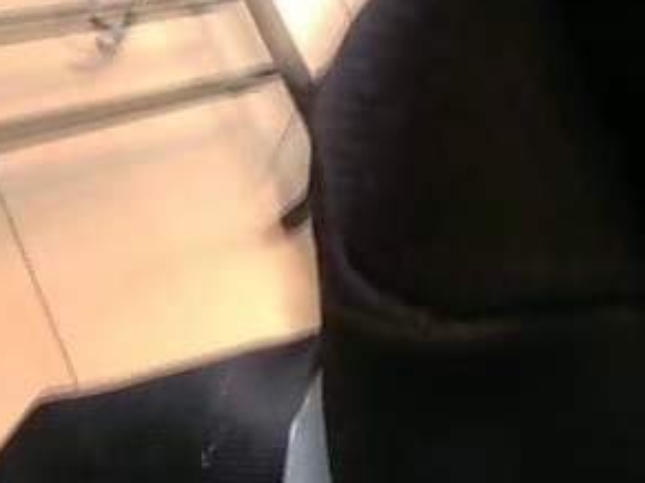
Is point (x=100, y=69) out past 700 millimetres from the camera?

yes

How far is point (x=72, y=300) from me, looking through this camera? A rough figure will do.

984 millimetres

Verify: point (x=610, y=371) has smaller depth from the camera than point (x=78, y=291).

yes

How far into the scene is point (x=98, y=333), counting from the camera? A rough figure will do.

983 millimetres

